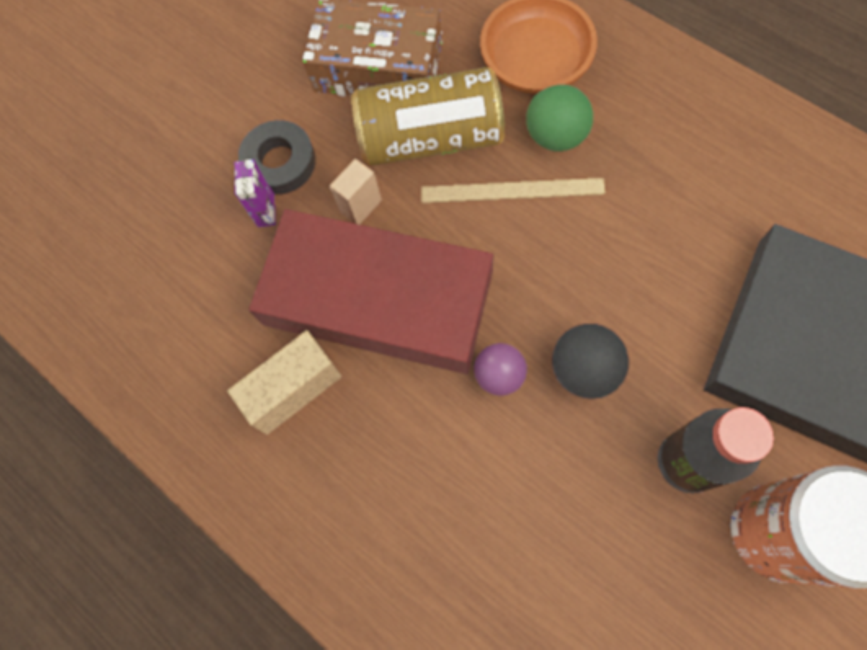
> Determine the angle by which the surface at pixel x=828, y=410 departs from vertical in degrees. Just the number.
90
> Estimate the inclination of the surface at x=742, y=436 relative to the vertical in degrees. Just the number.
90
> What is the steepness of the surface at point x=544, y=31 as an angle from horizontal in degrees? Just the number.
0
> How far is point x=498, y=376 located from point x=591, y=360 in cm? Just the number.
6.9
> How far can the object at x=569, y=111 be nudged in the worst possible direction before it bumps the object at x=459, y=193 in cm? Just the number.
2.5
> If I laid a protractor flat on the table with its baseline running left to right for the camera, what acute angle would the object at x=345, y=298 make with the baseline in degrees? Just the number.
14
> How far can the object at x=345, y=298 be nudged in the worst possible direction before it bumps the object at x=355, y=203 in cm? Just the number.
1.5
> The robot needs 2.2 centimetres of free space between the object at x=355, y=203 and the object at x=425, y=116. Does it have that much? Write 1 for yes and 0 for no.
0
